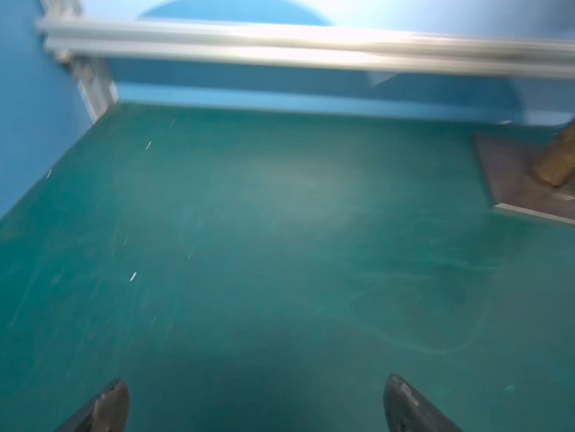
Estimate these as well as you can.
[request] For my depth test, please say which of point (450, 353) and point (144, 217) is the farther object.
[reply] Point (144, 217) lies farther out.
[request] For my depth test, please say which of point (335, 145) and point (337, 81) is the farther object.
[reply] Point (337, 81) lies farther out.
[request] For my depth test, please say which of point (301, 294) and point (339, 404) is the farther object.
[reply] Point (301, 294) lies farther out.
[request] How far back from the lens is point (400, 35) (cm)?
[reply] 32.6 cm or so.
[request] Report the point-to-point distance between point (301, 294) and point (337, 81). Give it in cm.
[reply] My estimate is 29.4 cm.
